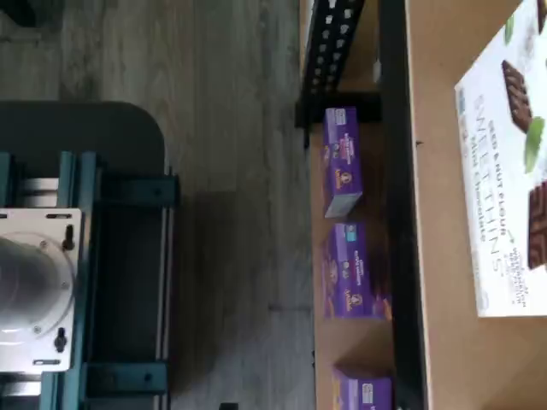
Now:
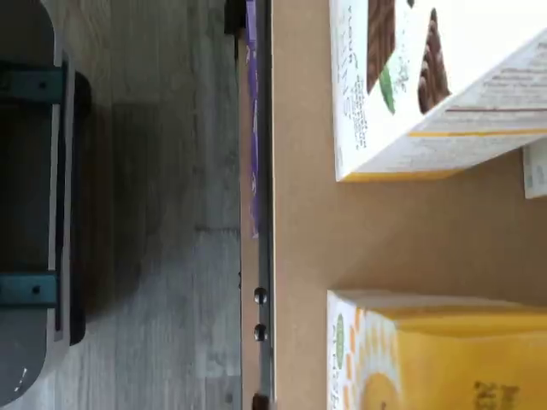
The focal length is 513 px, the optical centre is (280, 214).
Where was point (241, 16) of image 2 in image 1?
[313, 116]
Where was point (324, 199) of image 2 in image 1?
[469, 332]
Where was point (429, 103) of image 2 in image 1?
out of view
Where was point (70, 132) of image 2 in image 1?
[171, 228]
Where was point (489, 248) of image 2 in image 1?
out of view
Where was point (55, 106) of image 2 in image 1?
[164, 209]
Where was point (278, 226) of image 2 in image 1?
[431, 356]
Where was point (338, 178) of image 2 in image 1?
[480, 314]
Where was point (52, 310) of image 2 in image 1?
[157, 397]
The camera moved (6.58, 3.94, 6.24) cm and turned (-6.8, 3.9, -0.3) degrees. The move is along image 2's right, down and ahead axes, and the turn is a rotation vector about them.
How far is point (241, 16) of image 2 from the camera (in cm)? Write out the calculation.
Match in image 1: (313, 116)
Lens distortion: small
Corrected for the turn = (313, 116) rotated by (6.8, -3.9, 0.3) degrees = (279, 51)
Parallax in x = 279 - 241 = 38 px
Pixels from centre = 279 - 280 = -1 px
Depth = (focal length × move right - pixels from centre × move ahead) / parallax = (513 × 6.58 - (-1) × 6.24) / 38 = (3375.54 - (-6.24)) / 38 = 3381.78 / 38 = 89.0 cm
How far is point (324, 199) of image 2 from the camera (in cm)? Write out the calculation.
Match in image 1: (469, 332)
Lens distortion: small
Corrected for the turn = (469, 332) rotated by (6.8, -3.9, 0.3) degrees = (427, 268)
Parallax in x = 427 - 324 = 103 px
Pixels from centre = 427 - 280 = 147 px
Depth = (focal length × move right - pixels from centre × move ahead) / parallax = (513 × 6.58 - 147 × 6.24) / 103 = (3375.54 - 917.28) / 103 = 2458.26 / 103 = 23.9 cm
